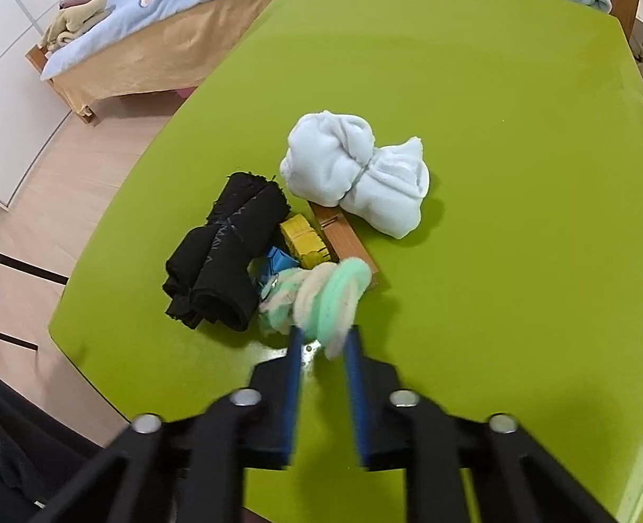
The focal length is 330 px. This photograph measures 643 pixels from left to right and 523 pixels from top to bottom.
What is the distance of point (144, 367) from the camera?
0.157m

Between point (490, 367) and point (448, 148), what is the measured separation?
0.122m

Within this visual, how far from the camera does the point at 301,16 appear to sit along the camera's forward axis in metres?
0.297

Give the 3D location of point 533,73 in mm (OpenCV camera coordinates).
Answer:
(169, -148, 185)

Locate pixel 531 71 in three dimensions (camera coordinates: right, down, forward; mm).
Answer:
(169, -151, 186)

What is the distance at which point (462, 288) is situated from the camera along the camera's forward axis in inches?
5.39

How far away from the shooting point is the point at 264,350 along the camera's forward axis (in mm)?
146

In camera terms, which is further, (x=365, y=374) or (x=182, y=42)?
(x=182, y=42)

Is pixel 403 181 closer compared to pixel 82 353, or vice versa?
pixel 403 181

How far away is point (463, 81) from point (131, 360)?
0.945 ft

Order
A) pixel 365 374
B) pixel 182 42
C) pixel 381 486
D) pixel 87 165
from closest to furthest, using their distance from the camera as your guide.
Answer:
pixel 365 374, pixel 381 486, pixel 182 42, pixel 87 165

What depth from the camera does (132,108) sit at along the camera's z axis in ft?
3.646

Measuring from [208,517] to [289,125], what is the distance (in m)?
0.218

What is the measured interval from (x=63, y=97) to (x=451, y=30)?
1629 mm

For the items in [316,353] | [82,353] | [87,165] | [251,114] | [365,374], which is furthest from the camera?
[87,165]

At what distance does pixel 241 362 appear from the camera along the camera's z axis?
5.76 inches

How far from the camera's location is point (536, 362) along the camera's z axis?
115mm

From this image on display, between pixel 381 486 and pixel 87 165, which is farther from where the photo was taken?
pixel 87 165

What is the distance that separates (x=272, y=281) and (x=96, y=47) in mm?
1078

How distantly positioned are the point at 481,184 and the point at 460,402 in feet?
0.364

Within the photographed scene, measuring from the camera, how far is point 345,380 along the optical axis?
13.2 cm

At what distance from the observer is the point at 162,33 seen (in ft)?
1.895

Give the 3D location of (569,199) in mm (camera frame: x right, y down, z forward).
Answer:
(139, -34, 140)
